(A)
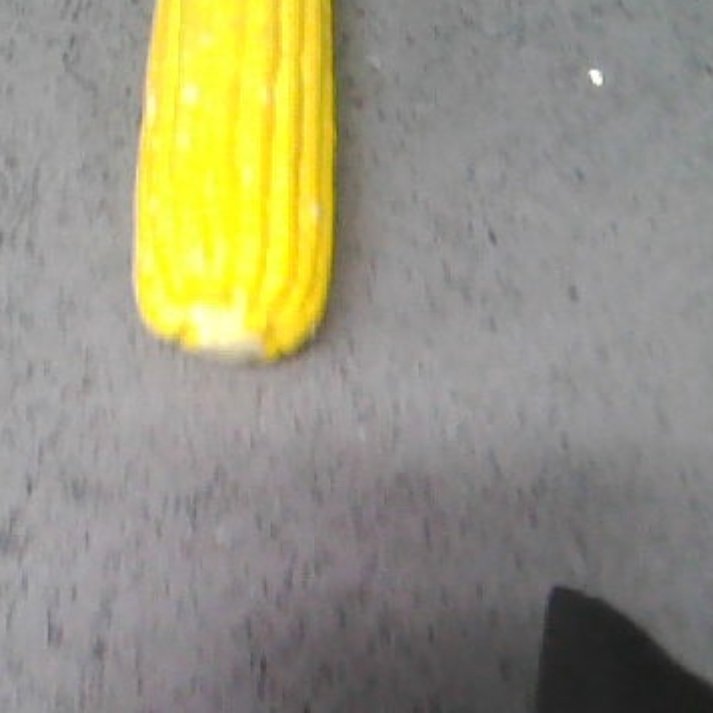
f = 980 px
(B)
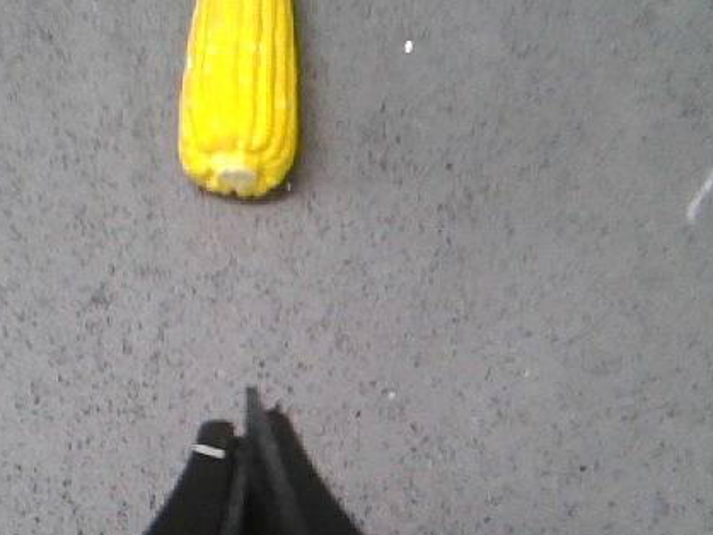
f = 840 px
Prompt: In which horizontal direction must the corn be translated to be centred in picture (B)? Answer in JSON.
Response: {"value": "right"}

